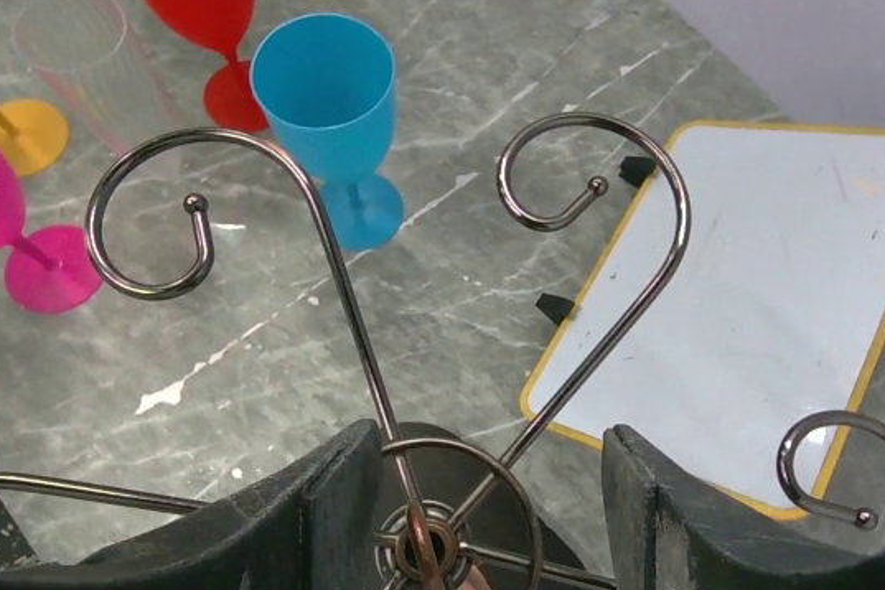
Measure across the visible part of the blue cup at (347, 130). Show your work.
Physical size ≈ 7.0 cm
Endpoints: (275, 135), (392, 128)
Apparent size = √((392 − 275)² + (135 − 128)²) = 117 px
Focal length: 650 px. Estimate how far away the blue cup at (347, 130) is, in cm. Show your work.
Depth = focal length × physical size ÷ apparent size = 650 × 7.0 ÷ 117 = 38.9 cm
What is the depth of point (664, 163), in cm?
17.7
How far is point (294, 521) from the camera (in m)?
0.097
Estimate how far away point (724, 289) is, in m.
0.453
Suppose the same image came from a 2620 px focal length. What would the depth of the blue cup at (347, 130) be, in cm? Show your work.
Depth = focal length × physical size ÷ apparent size = 2620 × 7.0 ÷ 117 = 156.8 cm
